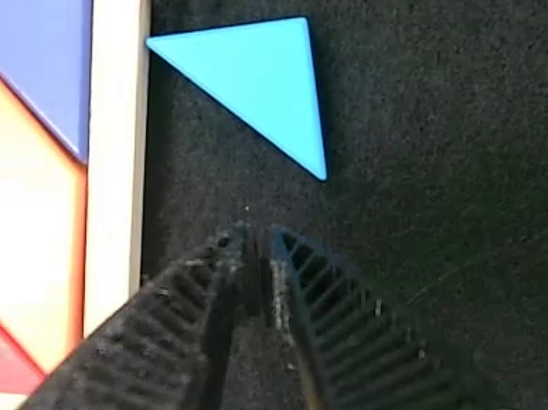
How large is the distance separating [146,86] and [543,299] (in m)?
0.100

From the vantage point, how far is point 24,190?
13.7 cm

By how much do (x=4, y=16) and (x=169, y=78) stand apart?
34 mm

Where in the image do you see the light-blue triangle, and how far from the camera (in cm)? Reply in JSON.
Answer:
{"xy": [258, 88], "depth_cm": 13.4}

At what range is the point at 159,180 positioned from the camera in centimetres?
14.6

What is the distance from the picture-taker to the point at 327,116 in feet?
0.462

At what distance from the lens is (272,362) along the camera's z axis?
0.152 metres

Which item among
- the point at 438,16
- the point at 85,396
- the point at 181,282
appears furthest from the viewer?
the point at 438,16

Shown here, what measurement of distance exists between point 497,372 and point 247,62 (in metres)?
0.090

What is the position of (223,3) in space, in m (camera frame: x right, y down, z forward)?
(-0.011, -0.044, 0.138)

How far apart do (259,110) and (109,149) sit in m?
0.032

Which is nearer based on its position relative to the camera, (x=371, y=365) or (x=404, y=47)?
(x=371, y=365)

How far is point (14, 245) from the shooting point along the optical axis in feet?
0.458

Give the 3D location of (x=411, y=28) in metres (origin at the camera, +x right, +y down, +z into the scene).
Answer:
(0.030, -0.038, 0.137)

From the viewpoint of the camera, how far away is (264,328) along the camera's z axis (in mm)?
151

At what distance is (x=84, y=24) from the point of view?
0.428 ft

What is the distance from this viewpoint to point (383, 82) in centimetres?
13.9

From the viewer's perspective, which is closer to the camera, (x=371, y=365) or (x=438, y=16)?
(x=371, y=365)
